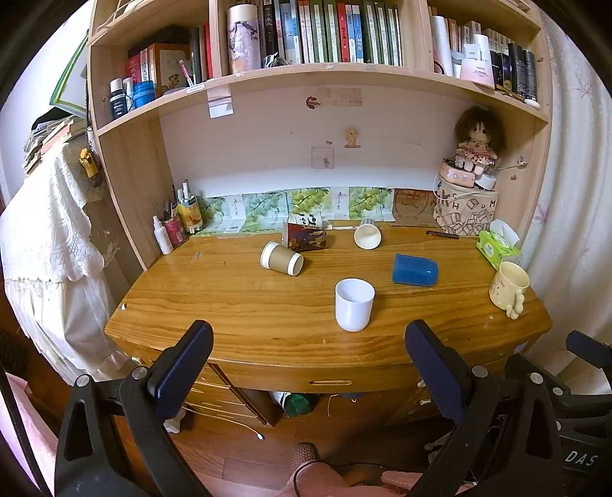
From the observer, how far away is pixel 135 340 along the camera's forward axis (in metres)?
0.406

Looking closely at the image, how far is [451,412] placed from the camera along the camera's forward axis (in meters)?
0.058

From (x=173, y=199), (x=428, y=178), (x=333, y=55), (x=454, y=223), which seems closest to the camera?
(x=333, y=55)

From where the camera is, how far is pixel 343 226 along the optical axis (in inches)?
28.97

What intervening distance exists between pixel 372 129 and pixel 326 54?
290 millimetres

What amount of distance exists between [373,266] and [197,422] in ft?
3.476

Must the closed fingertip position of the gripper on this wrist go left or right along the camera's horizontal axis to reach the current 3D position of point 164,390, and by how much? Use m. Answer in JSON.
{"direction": "left", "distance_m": 0.050}

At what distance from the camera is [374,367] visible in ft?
1.196

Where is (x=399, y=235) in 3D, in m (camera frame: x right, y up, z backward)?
(0.281, 0.062, -0.679)

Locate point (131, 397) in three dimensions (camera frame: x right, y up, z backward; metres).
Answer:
(-0.057, -0.047, -0.050)

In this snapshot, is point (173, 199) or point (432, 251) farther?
point (173, 199)

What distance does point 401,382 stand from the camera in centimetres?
42.8

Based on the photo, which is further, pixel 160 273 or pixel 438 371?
pixel 160 273

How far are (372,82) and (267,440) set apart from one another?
1.343m

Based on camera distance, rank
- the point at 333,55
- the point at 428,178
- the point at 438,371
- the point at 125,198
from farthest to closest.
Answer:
the point at 428,178, the point at 125,198, the point at 333,55, the point at 438,371

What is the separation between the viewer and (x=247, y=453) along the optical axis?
0.722 metres

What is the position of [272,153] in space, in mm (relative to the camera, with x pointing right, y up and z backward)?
(-110, 323, -689)

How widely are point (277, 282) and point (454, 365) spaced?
494 millimetres

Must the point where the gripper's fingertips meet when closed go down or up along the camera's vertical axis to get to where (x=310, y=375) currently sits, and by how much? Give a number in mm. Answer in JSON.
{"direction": "down", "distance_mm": 186}

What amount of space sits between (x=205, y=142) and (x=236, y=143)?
11.3 cm

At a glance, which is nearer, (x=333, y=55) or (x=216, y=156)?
(x=333, y=55)

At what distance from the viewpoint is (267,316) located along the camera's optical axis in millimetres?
464

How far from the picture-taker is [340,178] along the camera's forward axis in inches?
28.58

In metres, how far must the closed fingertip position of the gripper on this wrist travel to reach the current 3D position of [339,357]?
0.291

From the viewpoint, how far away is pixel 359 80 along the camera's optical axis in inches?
17.63

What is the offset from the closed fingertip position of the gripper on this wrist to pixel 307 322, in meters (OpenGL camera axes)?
(0.002, -0.095, -0.317)

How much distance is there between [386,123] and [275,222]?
488 mm
